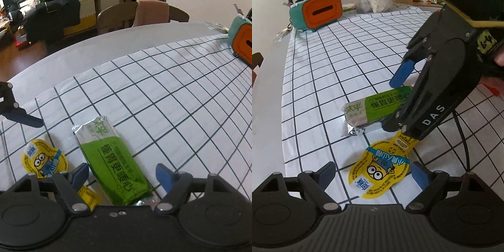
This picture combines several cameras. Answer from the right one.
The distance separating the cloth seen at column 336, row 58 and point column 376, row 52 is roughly 9 cm.
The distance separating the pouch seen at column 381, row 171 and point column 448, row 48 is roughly 13 cm.
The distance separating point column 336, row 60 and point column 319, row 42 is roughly 16 cm.
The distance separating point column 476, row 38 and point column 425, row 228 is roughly 11 cm.
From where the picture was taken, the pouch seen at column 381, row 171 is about 15 cm away.
